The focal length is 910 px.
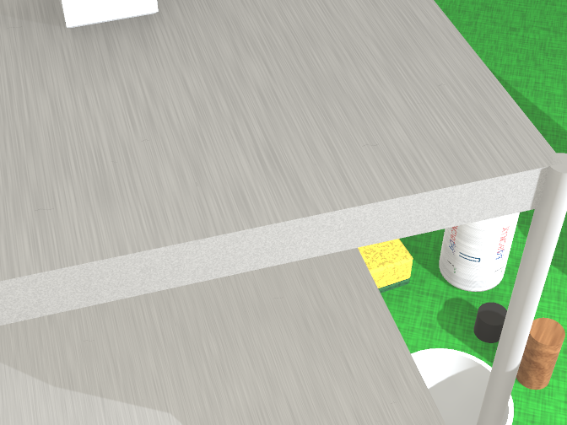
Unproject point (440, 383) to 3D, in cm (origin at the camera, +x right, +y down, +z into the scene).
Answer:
(10.3, 11.2, 60.2)

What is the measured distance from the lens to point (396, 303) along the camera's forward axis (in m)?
0.738

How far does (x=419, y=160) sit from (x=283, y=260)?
52 millimetres

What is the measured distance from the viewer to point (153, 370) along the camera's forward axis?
44.4 centimetres

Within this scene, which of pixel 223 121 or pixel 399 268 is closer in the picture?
pixel 223 121

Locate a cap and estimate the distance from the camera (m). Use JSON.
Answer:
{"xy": [489, 322], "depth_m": 0.697}

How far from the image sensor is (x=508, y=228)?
2.293 ft

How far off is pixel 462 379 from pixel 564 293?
0.194 m

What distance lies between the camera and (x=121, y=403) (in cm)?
43.0

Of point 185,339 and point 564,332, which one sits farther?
point 564,332

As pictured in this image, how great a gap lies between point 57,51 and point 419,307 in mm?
477

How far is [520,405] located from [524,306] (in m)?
0.382

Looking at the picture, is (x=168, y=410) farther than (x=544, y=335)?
No

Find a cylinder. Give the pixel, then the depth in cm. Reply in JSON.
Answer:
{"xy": [541, 353], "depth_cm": 65.0}

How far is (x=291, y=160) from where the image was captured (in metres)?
0.276

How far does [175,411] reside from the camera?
428mm

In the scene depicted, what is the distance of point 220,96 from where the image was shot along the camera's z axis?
299mm

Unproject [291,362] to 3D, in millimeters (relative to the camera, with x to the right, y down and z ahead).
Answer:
(4, 74, 448)

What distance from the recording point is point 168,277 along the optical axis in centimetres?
25.9
